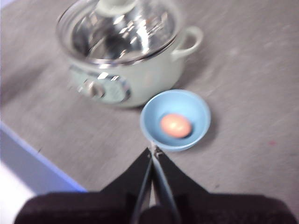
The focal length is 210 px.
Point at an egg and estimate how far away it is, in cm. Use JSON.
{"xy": [175, 125], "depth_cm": 39.1}
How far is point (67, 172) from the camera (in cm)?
39.4
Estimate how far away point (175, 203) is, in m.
0.071
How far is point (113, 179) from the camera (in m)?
0.381
